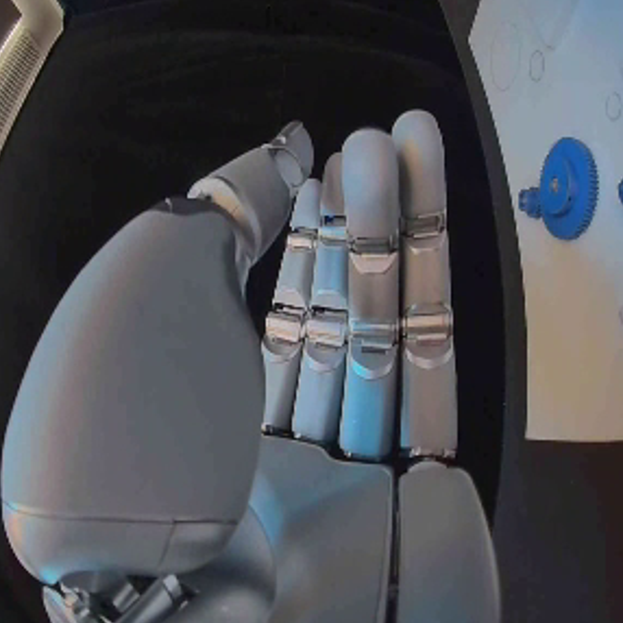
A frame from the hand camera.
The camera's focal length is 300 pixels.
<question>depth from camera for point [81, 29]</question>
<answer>approx. 874 mm</answer>
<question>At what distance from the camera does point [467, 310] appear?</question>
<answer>approx. 563 mm</answer>
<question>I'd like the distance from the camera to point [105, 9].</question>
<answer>approx. 889 mm</answer>
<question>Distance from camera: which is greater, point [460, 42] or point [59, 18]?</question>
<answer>point [59, 18]</answer>
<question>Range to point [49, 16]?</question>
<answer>approx. 825 mm</answer>
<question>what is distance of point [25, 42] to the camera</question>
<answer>approx. 728 mm</answer>
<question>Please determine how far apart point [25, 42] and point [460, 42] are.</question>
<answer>approx. 1867 mm</answer>
